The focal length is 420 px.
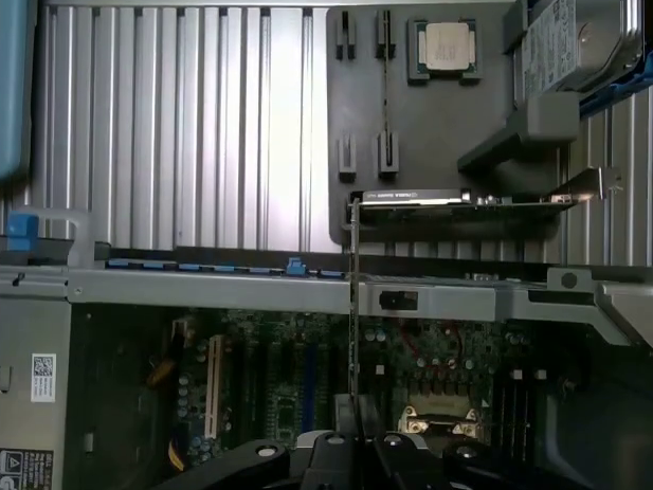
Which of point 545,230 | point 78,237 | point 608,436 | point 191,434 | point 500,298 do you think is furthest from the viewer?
point 545,230

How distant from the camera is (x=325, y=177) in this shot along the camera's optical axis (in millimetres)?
384

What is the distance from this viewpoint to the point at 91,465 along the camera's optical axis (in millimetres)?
245

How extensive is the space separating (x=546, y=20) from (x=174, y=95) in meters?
0.32

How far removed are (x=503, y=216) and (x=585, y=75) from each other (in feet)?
0.35

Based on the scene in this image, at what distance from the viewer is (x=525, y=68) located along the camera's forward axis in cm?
34.4

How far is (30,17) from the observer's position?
36.5 cm

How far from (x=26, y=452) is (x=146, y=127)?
0.28m

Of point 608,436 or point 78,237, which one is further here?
point 608,436

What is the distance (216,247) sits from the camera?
384 mm

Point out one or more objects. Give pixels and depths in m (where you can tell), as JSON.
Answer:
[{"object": "ram", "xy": [351, 300]}, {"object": "tray", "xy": [429, 110], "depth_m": 0.376}, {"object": "hard drive", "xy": [577, 36], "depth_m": 0.275}, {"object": "processor", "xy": [447, 47], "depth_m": 0.364}, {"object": "card", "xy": [460, 199], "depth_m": 0.298}]

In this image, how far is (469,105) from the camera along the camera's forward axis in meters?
0.38

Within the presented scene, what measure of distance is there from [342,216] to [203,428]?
22.4 centimetres

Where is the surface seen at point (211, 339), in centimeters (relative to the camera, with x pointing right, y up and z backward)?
(-9.9, -8.1, -35.3)

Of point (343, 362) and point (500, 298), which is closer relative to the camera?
point (500, 298)

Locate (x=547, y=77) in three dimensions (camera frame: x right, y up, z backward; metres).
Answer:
(0.164, 0.124, -0.310)

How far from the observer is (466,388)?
14.25 inches

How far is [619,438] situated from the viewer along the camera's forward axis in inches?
10.96
